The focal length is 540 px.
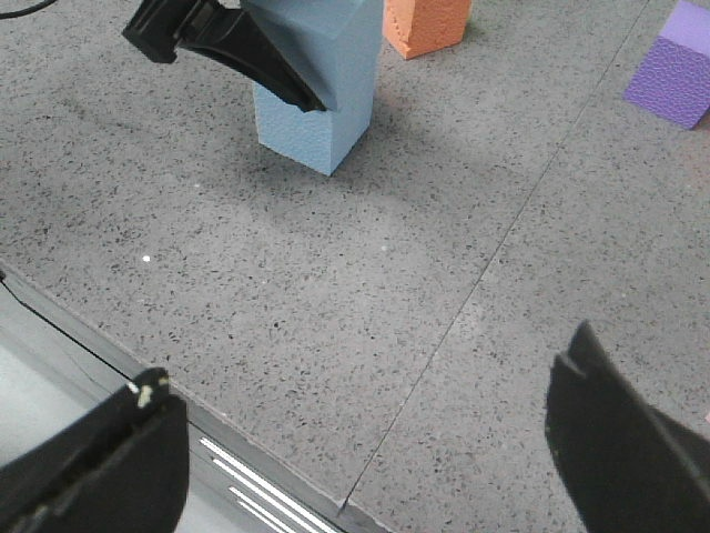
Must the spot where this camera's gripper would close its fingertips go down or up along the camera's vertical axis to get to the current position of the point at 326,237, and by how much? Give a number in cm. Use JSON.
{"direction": "up", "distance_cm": 4.3}

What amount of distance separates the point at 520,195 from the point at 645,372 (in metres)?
0.138

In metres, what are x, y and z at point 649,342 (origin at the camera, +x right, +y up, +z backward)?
(0.178, -0.053, -0.330)

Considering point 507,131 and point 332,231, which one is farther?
point 507,131

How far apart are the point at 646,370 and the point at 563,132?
0.631 feet

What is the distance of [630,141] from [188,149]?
33.3 cm

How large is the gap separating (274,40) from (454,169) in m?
0.158

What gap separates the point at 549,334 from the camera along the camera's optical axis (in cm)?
32.8

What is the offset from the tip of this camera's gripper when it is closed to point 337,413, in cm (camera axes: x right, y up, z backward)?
(-1.0, -5.4, -17.6)

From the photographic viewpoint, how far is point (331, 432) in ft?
0.942

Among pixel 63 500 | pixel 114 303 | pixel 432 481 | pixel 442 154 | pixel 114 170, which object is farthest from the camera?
pixel 442 154

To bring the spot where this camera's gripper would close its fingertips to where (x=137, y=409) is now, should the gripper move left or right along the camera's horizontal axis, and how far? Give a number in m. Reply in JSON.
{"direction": "left", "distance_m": 0.040}

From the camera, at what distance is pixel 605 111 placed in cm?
44.3

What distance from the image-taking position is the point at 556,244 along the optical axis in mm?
365

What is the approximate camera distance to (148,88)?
41.8cm

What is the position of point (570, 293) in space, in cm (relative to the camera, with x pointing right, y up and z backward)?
(13.8, -2.5, -34.5)

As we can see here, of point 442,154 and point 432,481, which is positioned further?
point 442,154

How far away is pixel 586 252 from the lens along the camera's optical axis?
1.192 feet

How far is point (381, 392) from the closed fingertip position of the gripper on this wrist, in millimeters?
190

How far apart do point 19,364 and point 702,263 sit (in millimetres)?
1207

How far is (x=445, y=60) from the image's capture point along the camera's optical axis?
463 millimetres

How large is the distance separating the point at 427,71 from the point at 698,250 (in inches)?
9.46

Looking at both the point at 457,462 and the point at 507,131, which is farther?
the point at 507,131

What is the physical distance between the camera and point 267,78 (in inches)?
11.59

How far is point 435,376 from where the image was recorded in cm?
30.8

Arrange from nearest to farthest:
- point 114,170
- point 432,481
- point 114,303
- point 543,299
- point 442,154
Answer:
point 432,481 → point 114,303 → point 543,299 → point 114,170 → point 442,154

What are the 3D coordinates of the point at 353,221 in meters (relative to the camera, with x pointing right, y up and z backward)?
(0.001, 0.021, -0.364)
